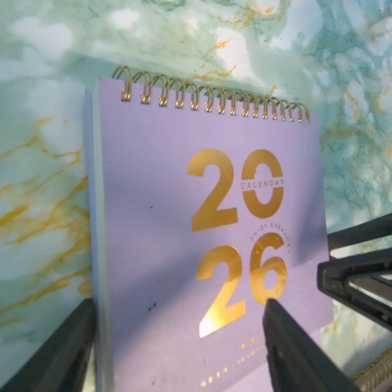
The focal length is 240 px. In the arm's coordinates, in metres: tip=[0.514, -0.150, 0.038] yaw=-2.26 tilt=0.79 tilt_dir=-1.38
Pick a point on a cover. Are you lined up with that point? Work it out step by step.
Cover: at (172, 197)
Going straight down, the gripper lands at: (164, 304)
Error right in the image ≈ 0.003 m
Error up in the image ≈ 0.043 m
Image right, in the arm's axes = (cos(yaw), sin(yaw)) = (cos(-2.26), sin(-2.26)) = (-0.636, -0.772)
Image up, in the arm's axes = (-sin(yaw), cos(yaw)) = (0.772, -0.636)
Move = error right × image right + error up × image up = 0.003 × (-0.636, -0.772) + 0.043 × (0.772, -0.636) = (0.031, -0.030) m
Goal = tip + move = (0.514, -0.150) + (0.031, -0.030) = (0.545, -0.180) m
Distance to move = √(0.031² + (-0.030)²) = 0.043 m
Lined up (within 0.02 m)? 0.043 ≥ 0.02, so no
